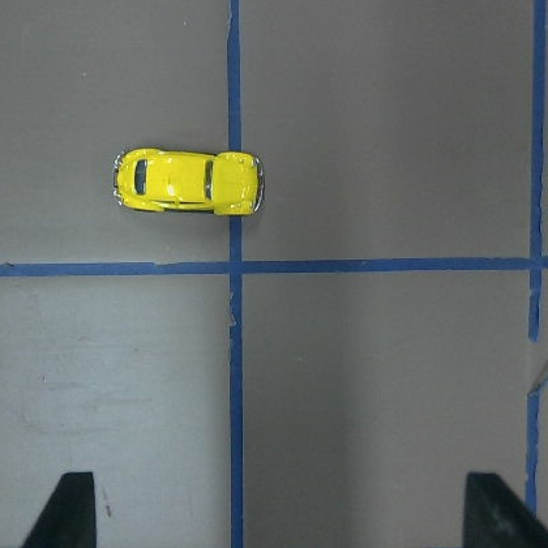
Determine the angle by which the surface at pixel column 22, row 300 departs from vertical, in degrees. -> 90
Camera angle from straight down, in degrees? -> 8
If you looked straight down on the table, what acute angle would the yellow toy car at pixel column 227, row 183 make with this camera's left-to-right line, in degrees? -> 2
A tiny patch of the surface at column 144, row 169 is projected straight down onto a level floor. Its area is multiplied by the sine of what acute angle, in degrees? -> 71
